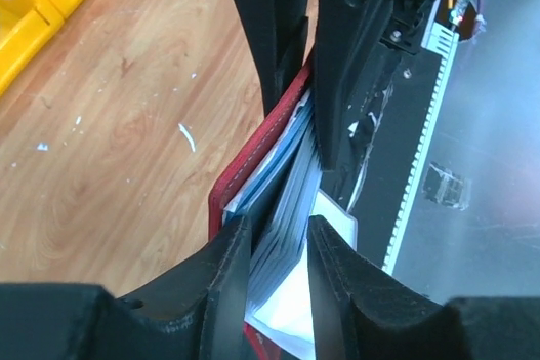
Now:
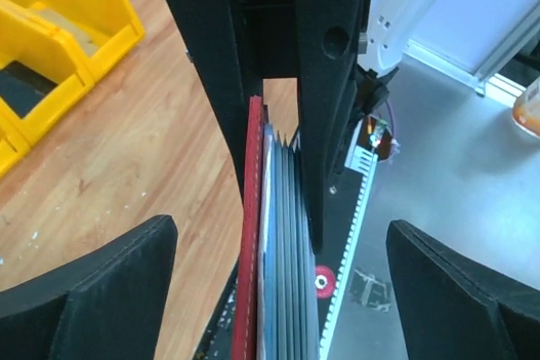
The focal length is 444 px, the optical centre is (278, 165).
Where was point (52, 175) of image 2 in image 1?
[92, 54]
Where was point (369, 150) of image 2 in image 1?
[449, 28]
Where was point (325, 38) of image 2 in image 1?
moved
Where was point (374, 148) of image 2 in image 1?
[455, 26]
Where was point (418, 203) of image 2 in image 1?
[504, 91]
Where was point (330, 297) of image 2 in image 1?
[401, 194]
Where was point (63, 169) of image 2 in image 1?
[102, 47]
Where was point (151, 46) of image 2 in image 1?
out of view
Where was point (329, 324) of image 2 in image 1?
[400, 222]
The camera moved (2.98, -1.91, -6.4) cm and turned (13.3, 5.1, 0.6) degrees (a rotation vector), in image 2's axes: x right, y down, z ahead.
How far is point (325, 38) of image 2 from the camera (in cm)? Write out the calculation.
Match in image 1: it moved, so can't triangulate
Depth ≈ 13.5 cm
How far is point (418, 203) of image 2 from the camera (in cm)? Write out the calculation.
Match in image 1: (504, 91)
Lens distortion: small
Without the rotation = (504, 91) rotated by (-13.3, -5.1, -0.6) degrees = (454, 194)
Shift in x = 454 - 418 = 36 px
Pixels from centre = 454 - 278 = 176 px
Depth = (focal length · move right - pixels from centre · move ahead) / shift = (444 · 2.98 - 176 · (-6.4)) / 36 = (1323.12 - (-1126.4)) / 36 = 2449.52 / 36 = 68.0 cm
